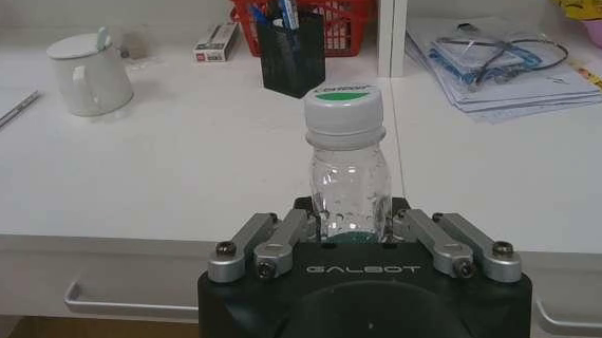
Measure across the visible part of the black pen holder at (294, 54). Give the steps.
Actual size: about 9.2 cm
Endpoints: (260, 56), (323, 54)
Size in pixels = sqrt((323 - 260)^2 + (56 - 54)^2) = 63 px
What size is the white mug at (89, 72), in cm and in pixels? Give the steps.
Actual size: about 11.5 cm
Endpoints: (76, 36), (105, 114)
Size in pixels = sqrt((105 - 76)^2 + (114 - 36)^2) = 83 px
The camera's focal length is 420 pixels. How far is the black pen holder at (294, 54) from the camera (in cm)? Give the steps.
Depth = focal length * actual size / size in pixels = 420 * 9.2 / 63 = 61.3 cm
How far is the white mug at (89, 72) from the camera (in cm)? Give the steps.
Depth = focal length * actual size / size in pixels = 420 * 11.5 / 83 = 58.2 cm
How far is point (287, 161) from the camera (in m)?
0.49
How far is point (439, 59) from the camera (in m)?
0.65
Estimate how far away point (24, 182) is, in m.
0.47
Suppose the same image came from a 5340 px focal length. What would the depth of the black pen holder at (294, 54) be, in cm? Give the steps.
Depth = focal length * actual size / size in pixels = 5340 * 9.2 / 63 = 779.8 cm
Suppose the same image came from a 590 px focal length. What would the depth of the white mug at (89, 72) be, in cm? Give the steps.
Depth = focal length * actual size / size in pixels = 590 * 11.5 / 83 = 81.7 cm
